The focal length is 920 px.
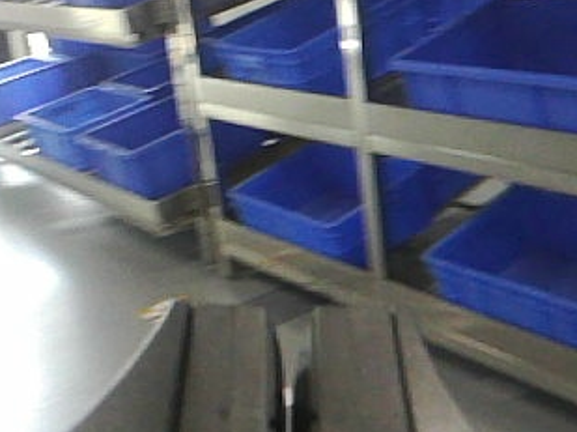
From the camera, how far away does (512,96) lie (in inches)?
61.15

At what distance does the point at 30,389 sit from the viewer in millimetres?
2082

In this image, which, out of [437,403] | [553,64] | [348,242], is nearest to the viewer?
[437,403]

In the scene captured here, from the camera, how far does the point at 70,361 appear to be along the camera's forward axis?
2189 millimetres

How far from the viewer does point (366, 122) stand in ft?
6.127

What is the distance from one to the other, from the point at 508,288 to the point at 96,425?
1649mm

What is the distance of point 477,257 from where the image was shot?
1.912 m

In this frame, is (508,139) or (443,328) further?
(443,328)

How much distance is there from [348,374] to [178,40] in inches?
91.84

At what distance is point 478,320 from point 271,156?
961mm

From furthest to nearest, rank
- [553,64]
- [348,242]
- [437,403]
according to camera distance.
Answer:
[348,242]
[553,64]
[437,403]

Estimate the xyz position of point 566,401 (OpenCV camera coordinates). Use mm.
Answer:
(535, 354, 1823)

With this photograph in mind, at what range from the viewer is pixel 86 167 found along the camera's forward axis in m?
2.813

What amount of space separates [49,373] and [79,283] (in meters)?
0.513

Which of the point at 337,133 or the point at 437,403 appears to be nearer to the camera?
the point at 437,403

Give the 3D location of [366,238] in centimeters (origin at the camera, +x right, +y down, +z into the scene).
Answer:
(16.8, 4.7, 197.6)

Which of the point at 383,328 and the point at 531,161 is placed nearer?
the point at 383,328

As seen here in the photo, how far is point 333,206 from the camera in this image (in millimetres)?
2400

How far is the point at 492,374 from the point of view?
1940 mm

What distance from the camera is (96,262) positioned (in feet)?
9.041

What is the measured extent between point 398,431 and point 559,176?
1.513 meters

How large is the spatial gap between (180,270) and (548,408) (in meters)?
1.169

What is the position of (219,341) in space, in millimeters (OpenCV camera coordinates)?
(-8, 14, 102)
